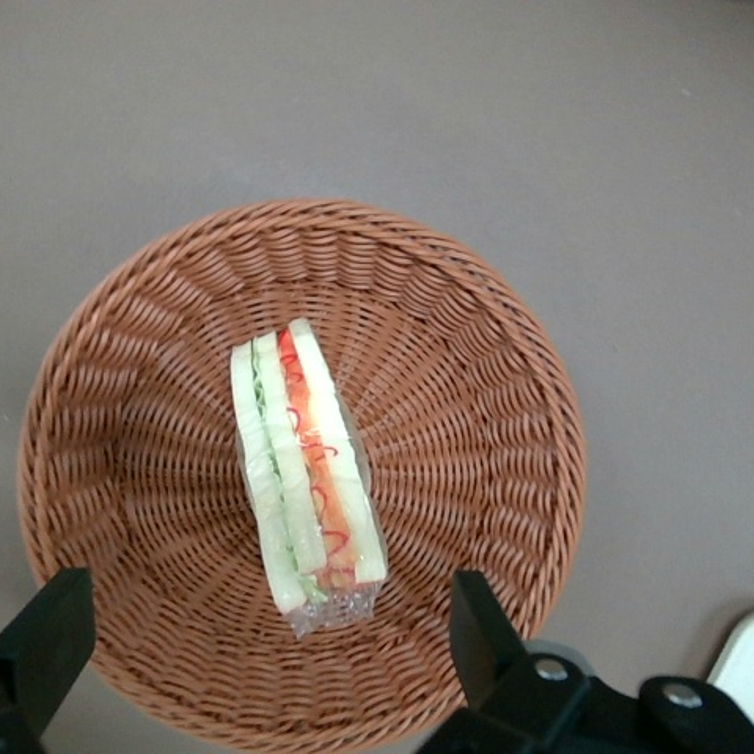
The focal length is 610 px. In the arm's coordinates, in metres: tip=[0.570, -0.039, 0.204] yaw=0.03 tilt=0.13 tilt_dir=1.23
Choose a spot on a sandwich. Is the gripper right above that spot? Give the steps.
Sandwich: at (305, 472)
Where the gripper would land: (281, 496)
Offset right in the picture ≈ 0.011 m
Offset up in the picture ≈ 0.010 m
Picture right, in the arm's axes = (cos(yaw), sin(yaw)) = (cos(0.03), sin(0.03)) = (1.000, 0.030)
Picture up, in the arm's axes = (-sin(yaw), cos(yaw)) = (-0.030, 1.000)
Move = offset right × picture right + offset up × picture up = 0.011 × (1.000, 0.030) + 0.010 × (-0.030, 1.000) = (0.011, 0.010) m
New position = tip + move = (0.570, -0.039) + (0.011, 0.010) = (0.581, -0.029) m
Length of the move = √(0.011² + 0.010²) = 0.015 m
Lined up (within 0.02 m)? 0.015 < 0.02, so yes
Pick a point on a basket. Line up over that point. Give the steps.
Basket: at (129, 472)
Where the gripper would land: (281, 496)
Offset right in the picture ≈ -0.089 m
Offset up in the picture ≈ -0.005 m (measured parallel to the ground, though from here the point appears above the landing spot)
Picture right, in the arm's axes = (cos(yaw), sin(yaw)) = (cos(0.03), sin(0.03)) = (1.000, 0.030)
Picture up, in the arm's axes = (-sin(yaw), cos(yaw)) = (-0.030, 1.000)
Move = offset right × picture right + offset up × picture up = -0.089 × (1.000, 0.030) + (-0.005) × (-0.030, 1.000) = (-0.089, -0.008) m
New position = tip + move = (0.570, -0.039) + (-0.089, -0.008) = (0.481, -0.047) m
Length of the move = √((-0.089)² + (-0.008)²) = 0.089 m
Lined up before moving (within 0.02 m)? 0.089 ≥ 0.02, so no
